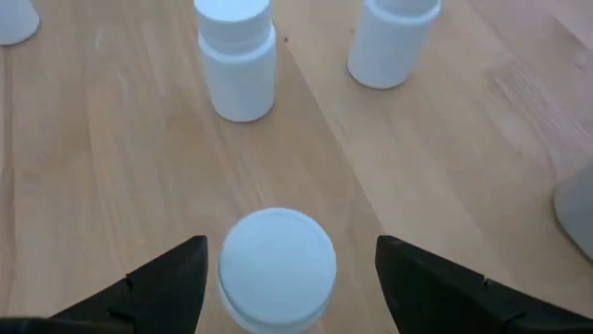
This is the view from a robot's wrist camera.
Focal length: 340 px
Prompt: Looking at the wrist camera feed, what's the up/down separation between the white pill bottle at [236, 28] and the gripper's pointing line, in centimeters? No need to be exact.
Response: 7 centimeters up

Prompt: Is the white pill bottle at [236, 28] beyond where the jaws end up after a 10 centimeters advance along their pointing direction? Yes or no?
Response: no

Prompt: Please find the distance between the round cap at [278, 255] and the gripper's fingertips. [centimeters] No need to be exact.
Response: 1 centimeter

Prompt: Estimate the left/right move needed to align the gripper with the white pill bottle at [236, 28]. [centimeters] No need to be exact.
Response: 2 centimeters to the left

